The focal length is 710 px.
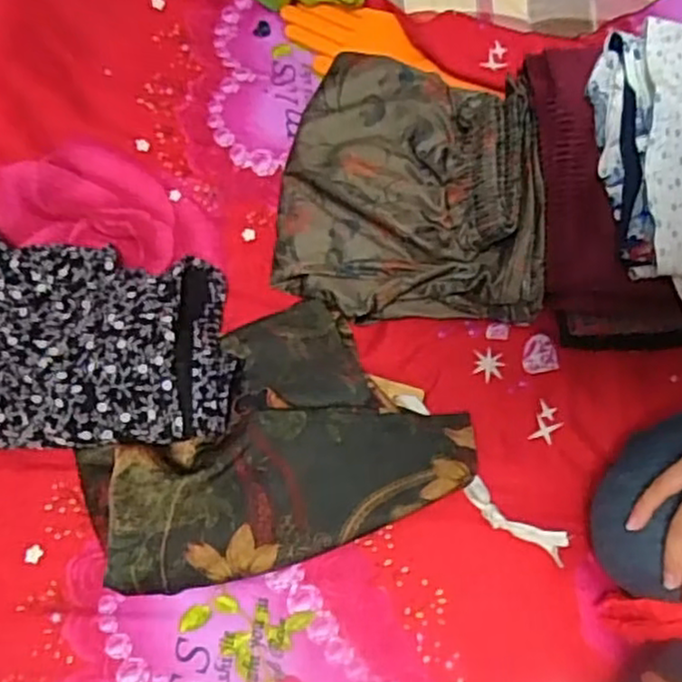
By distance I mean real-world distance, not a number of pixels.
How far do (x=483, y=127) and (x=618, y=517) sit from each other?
38.7 centimetres

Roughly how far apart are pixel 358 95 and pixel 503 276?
0.813 feet

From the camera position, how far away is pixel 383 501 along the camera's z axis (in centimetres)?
54.9

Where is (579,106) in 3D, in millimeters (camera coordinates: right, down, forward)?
(210, -198, 610)

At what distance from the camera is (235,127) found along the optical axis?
28.85 inches

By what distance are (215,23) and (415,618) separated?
63.2cm

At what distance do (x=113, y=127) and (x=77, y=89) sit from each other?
4.5 centimetres

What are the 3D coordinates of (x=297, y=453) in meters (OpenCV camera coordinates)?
(-0.030, 0.093, 0.565)

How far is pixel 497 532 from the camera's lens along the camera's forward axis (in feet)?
1.794

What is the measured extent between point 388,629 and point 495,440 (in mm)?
180

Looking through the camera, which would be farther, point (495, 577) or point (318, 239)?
point (318, 239)

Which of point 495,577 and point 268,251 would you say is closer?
point 495,577

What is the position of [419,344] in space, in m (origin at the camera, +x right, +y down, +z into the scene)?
(0.076, 0.007, 0.638)

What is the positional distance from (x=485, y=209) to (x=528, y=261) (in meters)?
0.067

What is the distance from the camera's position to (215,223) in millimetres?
701

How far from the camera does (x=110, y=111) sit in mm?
740

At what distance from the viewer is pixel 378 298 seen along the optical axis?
2.067 feet

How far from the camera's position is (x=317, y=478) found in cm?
56.0

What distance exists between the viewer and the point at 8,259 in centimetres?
65.5

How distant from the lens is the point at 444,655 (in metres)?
0.506
